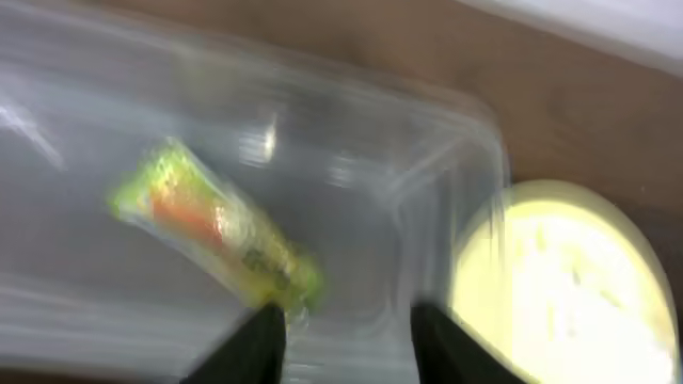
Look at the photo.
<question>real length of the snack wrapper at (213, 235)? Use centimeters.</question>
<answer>Approximately 14.3 cm.</answer>
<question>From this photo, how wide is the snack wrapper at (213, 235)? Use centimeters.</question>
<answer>Approximately 5.0 cm.</answer>
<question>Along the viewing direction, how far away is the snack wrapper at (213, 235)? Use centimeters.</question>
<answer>Approximately 21.0 cm.</answer>
